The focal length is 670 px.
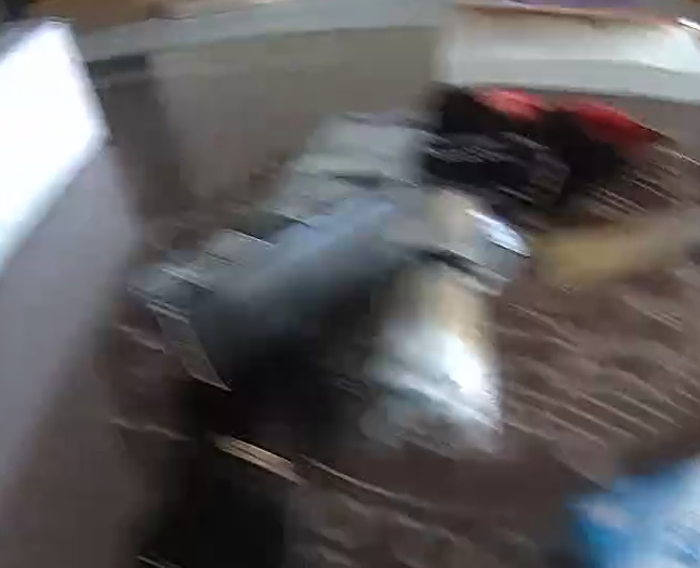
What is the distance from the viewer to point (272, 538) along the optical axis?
0.575ft

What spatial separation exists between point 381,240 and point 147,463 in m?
0.12

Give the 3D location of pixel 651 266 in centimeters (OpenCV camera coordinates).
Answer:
(12.8, -1.2, 26.5)

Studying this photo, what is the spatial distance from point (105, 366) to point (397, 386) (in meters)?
0.12

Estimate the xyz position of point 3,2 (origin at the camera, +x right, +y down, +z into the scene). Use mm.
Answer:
(-1708, -1551, 2919)

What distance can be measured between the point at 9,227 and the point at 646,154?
358mm

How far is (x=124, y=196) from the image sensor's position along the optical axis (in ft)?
1.19

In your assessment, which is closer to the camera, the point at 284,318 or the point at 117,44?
the point at 284,318

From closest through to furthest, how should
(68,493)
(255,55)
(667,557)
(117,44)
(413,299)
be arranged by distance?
(667,557) → (68,493) → (413,299) → (255,55) → (117,44)

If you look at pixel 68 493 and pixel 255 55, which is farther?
pixel 255 55

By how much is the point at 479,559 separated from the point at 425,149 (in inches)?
7.63

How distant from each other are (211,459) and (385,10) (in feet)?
7.21

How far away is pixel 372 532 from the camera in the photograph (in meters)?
0.19

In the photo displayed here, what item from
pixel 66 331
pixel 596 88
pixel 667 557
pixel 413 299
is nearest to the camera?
pixel 667 557

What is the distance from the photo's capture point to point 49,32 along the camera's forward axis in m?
0.39

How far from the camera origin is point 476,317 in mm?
244

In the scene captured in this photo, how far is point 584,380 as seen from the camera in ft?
0.73

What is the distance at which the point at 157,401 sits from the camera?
23.8 centimetres

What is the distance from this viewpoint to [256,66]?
49.3 centimetres

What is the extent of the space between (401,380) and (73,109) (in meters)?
0.33

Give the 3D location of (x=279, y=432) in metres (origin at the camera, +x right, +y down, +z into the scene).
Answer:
(-0.022, 0.046, 0.205)

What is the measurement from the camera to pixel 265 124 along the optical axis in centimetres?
40.3

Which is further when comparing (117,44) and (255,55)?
(117,44)
